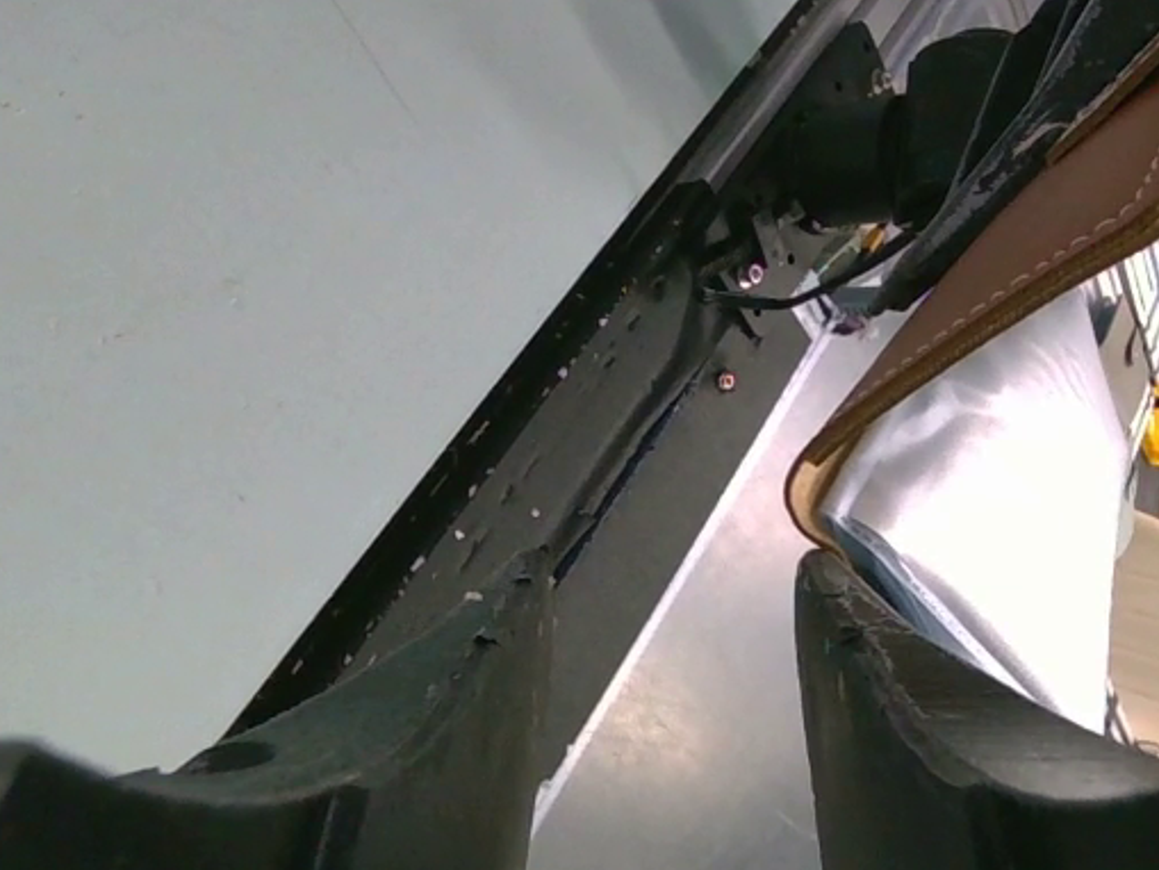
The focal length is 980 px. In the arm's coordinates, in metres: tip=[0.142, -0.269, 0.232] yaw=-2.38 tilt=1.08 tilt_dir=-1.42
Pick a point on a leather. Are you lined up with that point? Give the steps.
Leather: pixel (1107, 199)
Spot straight below the gripper: (145, 476)
Offset right in the picture ≈ 0.002 m
Offset up in the picture ≈ 0.048 m
Picture right, in the arm's axes = (cos(yaw), sin(yaw)) = (cos(-2.38), sin(-2.38)) = (-0.724, -0.690)
Picture up, in the arm's axes = (-sin(yaw), cos(yaw)) = (0.690, -0.724)
Move = offset right × picture right + offset up × picture up = 0.002 × (-0.724, -0.690) + 0.048 × (0.690, -0.724) = (0.032, -0.036) m
New position = tip + move = (0.142, -0.269) + (0.032, -0.036) = (0.174, -0.305) m
Distance to move = √(0.032² + (-0.036)²) = 0.048 m
Lined up (within 0.02 m)? 0.048 ≥ 0.02, so no
